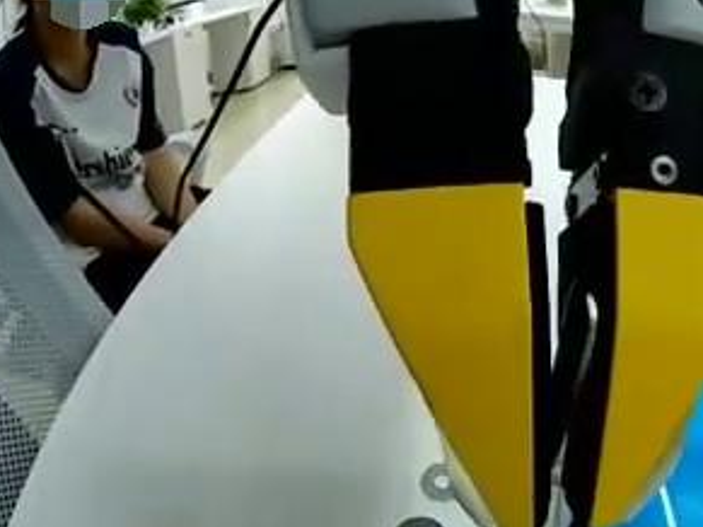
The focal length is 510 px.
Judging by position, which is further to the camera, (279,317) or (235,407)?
(279,317)

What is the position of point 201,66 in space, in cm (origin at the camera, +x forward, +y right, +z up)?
(341.9, -116.0, 141.5)

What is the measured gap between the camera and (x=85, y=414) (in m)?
0.221

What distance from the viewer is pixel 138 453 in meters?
0.197

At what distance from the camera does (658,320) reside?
0.172 feet

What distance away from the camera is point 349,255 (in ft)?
0.992

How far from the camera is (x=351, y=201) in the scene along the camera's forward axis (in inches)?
2.38

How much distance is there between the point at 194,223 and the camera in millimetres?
370

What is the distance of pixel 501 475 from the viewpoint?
59 mm

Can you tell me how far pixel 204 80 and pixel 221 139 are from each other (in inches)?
28.64

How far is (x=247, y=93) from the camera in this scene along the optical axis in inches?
163.49

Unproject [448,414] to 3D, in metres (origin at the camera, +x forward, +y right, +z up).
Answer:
(0.059, 0.011, -0.018)

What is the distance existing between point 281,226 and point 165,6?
167.86 inches

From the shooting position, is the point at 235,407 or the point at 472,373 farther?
the point at 235,407

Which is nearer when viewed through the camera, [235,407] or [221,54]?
[235,407]

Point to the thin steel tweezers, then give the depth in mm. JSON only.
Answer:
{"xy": [588, 337], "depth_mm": 59}

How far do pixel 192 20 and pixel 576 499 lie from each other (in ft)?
13.774
